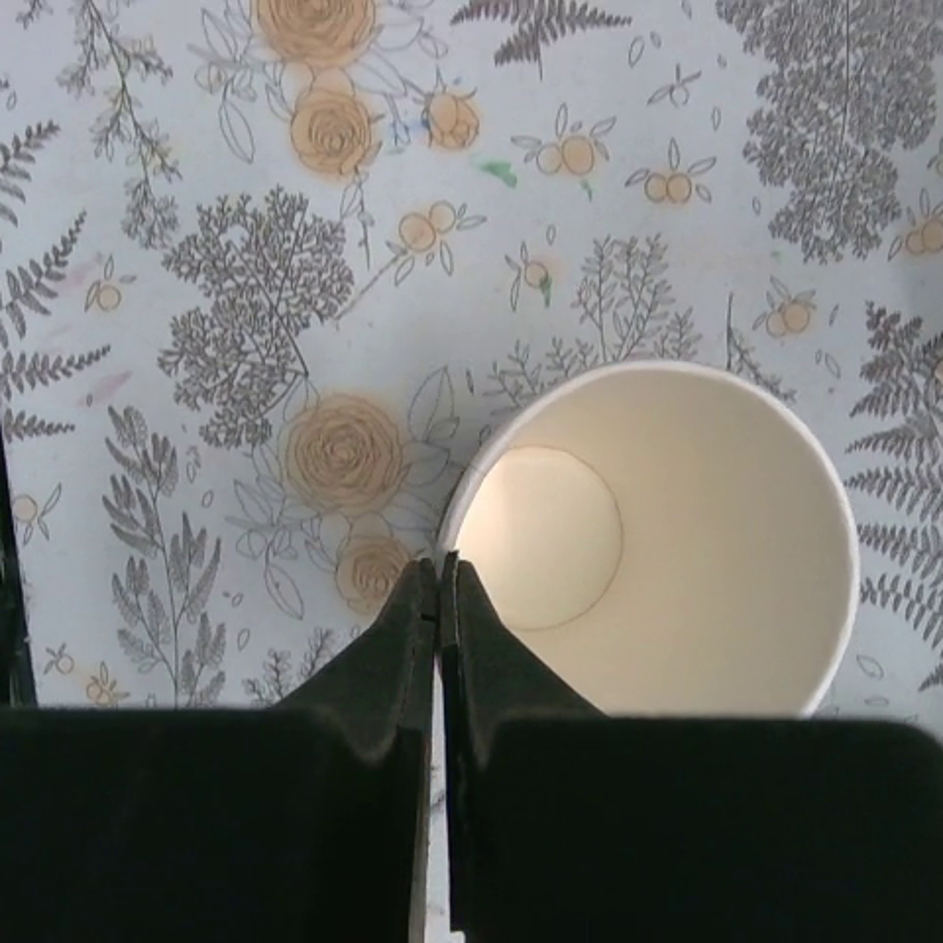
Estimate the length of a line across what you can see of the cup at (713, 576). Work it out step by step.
Real span: about 8.1 cm
Endpoints: (522, 411), (831, 678)
Span in the image = sqrt((831 - 522)^2 + (678 - 411)^2) = 408 px
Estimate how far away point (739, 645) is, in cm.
17.0
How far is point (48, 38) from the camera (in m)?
0.242
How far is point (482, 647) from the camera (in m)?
0.100
